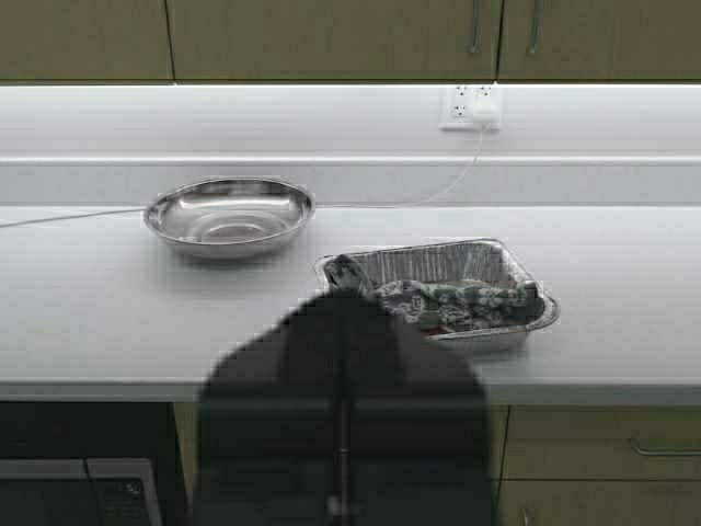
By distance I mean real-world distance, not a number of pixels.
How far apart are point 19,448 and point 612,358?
792 mm

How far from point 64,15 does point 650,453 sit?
0.903 metres

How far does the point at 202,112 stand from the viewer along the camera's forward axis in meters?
1.262

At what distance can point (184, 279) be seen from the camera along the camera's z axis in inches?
42.61

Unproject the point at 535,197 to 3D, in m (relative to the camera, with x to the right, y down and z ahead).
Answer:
(0.333, -0.154, 1.324)

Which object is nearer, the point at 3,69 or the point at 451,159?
the point at 3,69

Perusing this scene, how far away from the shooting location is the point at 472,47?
91.2cm

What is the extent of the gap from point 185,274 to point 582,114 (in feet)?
2.388

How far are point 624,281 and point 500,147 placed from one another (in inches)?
13.84

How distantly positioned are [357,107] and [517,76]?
1.272 ft

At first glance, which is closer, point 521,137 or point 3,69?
point 3,69

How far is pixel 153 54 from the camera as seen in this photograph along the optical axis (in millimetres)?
910

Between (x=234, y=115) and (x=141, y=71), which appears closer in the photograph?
(x=141, y=71)

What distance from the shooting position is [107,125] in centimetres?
127.5

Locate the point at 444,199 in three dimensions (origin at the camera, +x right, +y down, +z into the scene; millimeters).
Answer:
(168, -150, 1326)

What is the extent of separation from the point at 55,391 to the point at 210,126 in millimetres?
579

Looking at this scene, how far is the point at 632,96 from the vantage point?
49.17 inches

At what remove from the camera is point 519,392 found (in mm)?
858

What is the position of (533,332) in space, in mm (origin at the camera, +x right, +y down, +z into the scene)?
(237, 66, 949)

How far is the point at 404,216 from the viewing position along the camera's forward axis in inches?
50.89

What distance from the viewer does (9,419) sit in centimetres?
96.0
